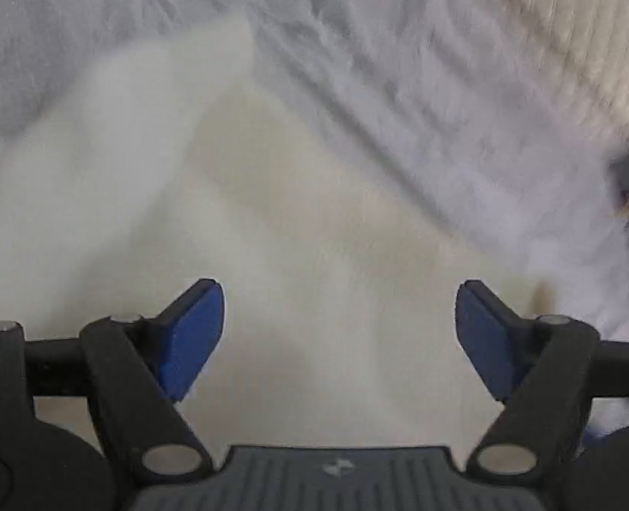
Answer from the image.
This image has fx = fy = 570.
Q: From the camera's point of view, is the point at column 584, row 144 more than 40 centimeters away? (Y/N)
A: Y.
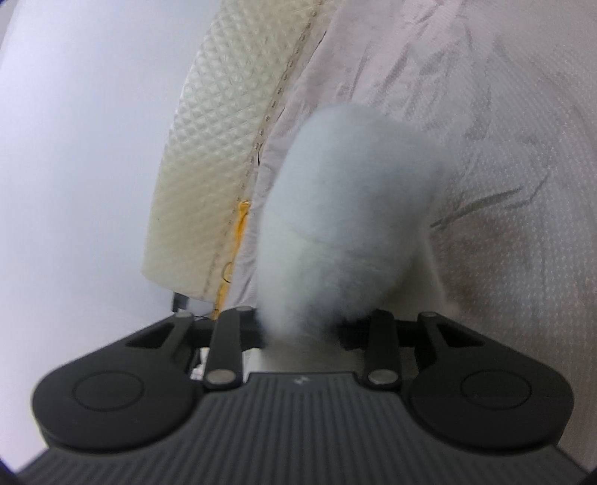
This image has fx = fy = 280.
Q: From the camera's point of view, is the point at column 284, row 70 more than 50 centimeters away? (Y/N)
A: Y.
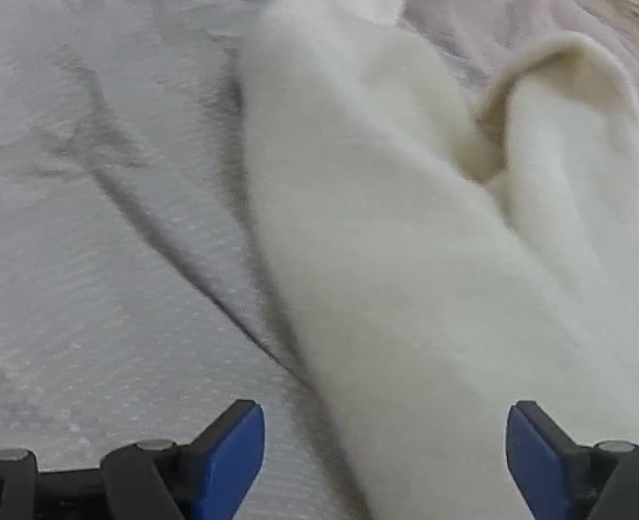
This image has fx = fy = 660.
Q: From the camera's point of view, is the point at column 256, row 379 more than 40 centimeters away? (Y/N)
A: N.
